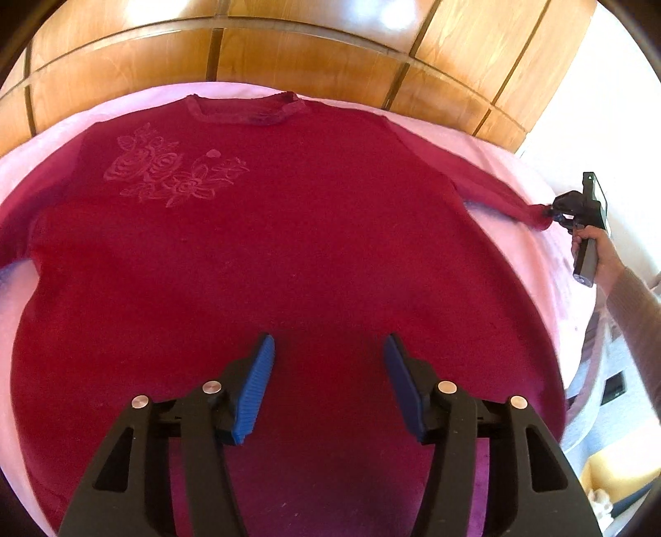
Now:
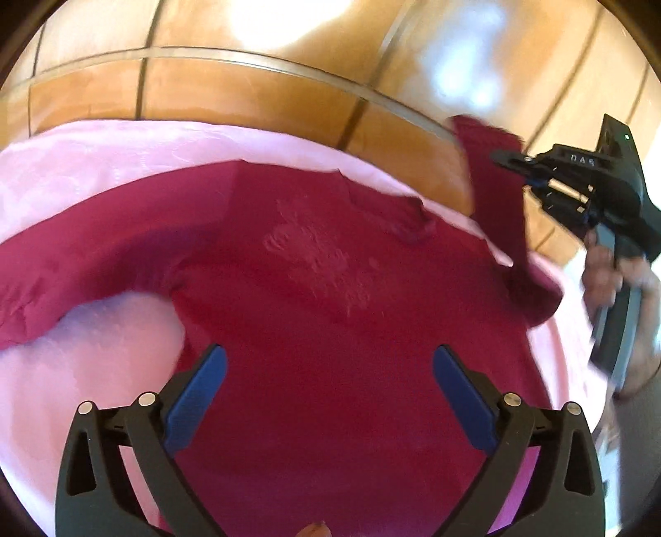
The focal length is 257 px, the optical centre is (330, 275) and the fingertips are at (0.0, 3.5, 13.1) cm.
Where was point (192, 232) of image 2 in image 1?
[44, 191]
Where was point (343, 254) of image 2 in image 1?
[178, 156]
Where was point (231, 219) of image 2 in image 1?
[79, 168]
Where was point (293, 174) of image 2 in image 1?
[143, 112]
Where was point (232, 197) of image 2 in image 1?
[81, 151]
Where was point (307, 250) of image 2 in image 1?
[142, 166]
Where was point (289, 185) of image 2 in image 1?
[134, 122]
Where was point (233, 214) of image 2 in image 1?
[81, 164]
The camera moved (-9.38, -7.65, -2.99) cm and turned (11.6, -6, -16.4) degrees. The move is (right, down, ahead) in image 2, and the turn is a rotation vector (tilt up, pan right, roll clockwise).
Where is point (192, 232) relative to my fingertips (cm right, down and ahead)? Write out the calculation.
Same point in image 1: (44, 191)
Lens distortion: too large to triangulate
Depth by eye ≈ 17.0 cm
Right of the camera ≈ -10.3 cm
Down from the camera ≈ -3.3 cm
From the fingertips = (right, down, depth) − fingertips = (-10.3, -3.3, 17.0) − (0.0, 3.5, 13.1) = (-10.3, -6.8, 3.9) cm
Would the fingertips close on that exact spot? no
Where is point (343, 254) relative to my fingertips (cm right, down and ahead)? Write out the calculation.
Same point in image 1: (178, 156)
Lens distortion: too large to triangulate
Depth by eye ≈ 22.7 cm
Right of the camera = (x − centre x) × depth ÷ focal length = (343 − 330) × 22.7 ÷ 257 = 1.1 cm
Down from the camera = (y − centre y) × depth ÷ focal length = (254 − 275) × 22.7 ÷ 257 = -1.9 cm
From the fingertips = (right, down, depth) − fingertips = (1.1, -1.9, 22.7) − (0.0, 3.5, 13.1) = (1.1, -5.4, 9.6) cm
Would the fingertips close on that exact spot? no
